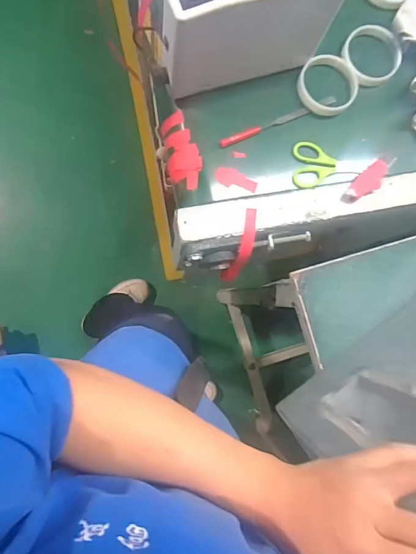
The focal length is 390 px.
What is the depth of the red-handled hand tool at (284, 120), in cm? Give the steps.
Edges: (219, 144), (336, 99)
Physical size parallel to the image plane ≈ 17.5 cm
Size in the image = √((336 − 219)² + (144 − 99)²) = 125 px
Depth = focal length × physical size ÷ size in the image = 390 × 17.5 ÷ 125 = 54.6 cm
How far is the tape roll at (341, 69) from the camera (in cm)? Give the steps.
Edges: (296, 85), (358, 85)
Physical size parallel to the image plane ≈ 8.8 cm
Size in the image = 358 − 296 = 62 px
Depth = focal length × physical size ÷ size in the image = 390 × 8.8 ÷ 62 = 55.4 cm
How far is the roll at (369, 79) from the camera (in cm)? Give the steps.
Edges: (371, 24), (371, 87)
Physical size parallel to the image plane ≈ 8.9 cm
Size in the image = 87 − 24 = 63 px
Depth = focal length × physical size ÷ size in the image = 390 × 8.9 ÷ 63 = 55.1 cm
